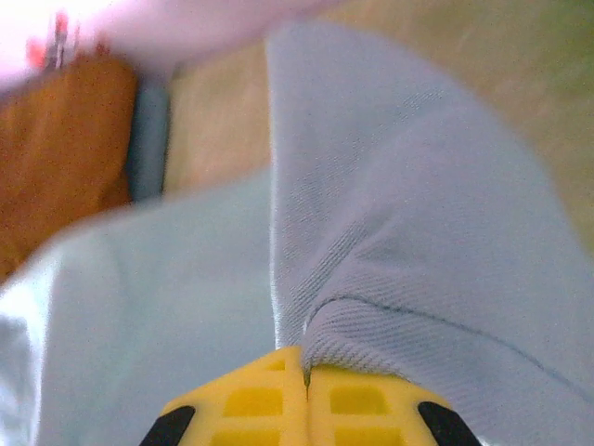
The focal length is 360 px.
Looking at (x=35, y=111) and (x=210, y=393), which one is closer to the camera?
(x=210, y=393)

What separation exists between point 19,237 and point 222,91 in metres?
0.28

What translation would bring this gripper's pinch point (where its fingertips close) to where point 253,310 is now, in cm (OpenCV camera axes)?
(-4.3, 4.2, 23.4)

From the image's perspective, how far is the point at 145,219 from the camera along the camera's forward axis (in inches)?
15.20

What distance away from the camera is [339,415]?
0.198 feet

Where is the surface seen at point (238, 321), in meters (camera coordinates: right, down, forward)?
(-0.055, 0.089, 0.330)

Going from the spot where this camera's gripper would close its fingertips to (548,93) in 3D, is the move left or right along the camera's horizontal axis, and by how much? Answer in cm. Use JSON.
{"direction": "right", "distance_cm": 19.6}

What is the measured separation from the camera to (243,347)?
1.044 ft

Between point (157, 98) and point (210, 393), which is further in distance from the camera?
point (157, 98)

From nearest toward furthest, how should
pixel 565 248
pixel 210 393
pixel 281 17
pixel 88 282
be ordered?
pixel 210 393, pixel 565 248, pixel 88 282, pixel 281 17

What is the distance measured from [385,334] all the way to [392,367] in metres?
0.01

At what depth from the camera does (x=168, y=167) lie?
443 millimetres

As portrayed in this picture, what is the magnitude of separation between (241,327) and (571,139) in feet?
1.00

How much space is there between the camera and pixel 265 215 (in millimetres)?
355

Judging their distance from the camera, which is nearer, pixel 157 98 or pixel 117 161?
pixel 117 161

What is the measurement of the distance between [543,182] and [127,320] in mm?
388

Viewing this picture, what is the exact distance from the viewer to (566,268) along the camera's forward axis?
225 mm

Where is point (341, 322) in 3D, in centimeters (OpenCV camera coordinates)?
(1.0, 2.4, 8.7)

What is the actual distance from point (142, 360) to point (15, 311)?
0.20m

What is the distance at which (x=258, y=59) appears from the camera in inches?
17.31

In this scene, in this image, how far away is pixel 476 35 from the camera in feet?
1.07

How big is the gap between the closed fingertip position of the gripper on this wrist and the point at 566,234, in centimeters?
23.3

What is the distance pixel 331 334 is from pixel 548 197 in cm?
24.4

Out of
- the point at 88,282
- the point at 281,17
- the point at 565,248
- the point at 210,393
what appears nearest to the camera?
the point at 210,393

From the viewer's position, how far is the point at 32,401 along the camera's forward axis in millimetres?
385

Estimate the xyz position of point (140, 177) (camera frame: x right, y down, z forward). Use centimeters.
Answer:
(-18.4, -5.3, 41.7)

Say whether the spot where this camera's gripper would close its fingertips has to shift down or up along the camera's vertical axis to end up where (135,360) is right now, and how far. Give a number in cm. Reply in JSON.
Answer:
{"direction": "down", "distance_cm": 9.7}
